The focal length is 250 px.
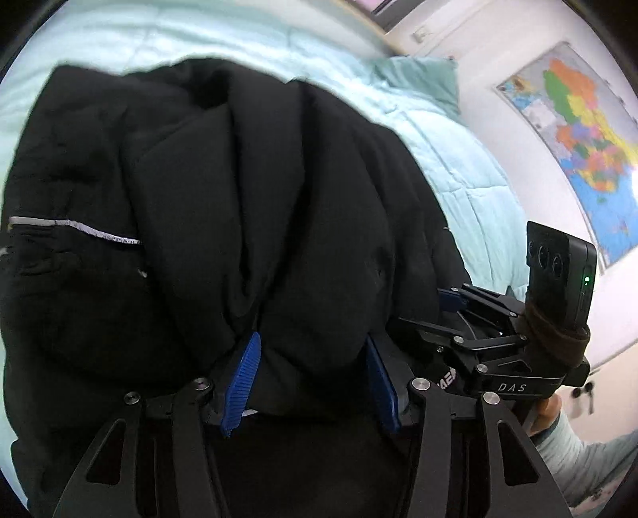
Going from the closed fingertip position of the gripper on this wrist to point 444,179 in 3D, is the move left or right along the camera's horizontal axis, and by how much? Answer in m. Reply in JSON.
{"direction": "right", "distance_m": 0.335}

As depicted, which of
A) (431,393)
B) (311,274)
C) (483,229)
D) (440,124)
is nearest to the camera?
(431,393)

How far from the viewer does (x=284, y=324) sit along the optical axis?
0.117 meters

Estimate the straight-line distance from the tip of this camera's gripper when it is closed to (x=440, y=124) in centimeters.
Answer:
84.4

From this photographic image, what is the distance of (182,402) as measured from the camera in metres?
0.062

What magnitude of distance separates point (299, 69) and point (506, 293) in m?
0.828

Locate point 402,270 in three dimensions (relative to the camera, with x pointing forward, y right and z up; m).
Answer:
(0.162, 0.059, 0.000)

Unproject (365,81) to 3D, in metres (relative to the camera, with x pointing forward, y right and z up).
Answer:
(0.677, 0.177, 0.673)

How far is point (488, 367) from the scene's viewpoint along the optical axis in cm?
10.4

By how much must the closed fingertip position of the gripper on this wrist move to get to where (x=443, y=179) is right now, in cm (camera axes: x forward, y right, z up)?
(42.1, 33.3, 27.0)

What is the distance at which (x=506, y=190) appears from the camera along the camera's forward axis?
24.27 inches

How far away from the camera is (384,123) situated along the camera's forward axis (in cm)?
55.9

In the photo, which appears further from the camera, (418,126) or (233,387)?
(418,126)

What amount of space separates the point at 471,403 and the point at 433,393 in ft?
0.055

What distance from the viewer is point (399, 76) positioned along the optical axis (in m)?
0.704

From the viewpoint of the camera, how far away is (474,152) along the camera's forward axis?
630mm

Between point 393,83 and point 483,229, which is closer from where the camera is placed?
point 483,229

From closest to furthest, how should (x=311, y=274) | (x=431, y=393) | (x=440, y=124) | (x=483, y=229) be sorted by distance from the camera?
(x=431, y=393) < (x=311, y=274) < (x=483, y=229) < (x=440, y=124)

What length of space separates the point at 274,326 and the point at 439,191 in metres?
0.563

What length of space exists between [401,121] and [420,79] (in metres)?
0.342

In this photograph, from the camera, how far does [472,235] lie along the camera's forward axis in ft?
1.684

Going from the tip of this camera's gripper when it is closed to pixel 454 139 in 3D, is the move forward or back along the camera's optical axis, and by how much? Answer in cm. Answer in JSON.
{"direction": "forward", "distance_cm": 50.0}

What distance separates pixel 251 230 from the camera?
0.367ft

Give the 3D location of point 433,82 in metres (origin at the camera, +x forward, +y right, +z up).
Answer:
(0.680, 0.465, 0.742)

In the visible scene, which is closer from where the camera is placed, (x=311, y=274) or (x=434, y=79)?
(x=311, y=274)

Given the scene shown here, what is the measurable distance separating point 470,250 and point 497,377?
0.475 meters

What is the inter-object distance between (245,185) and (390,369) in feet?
0.343
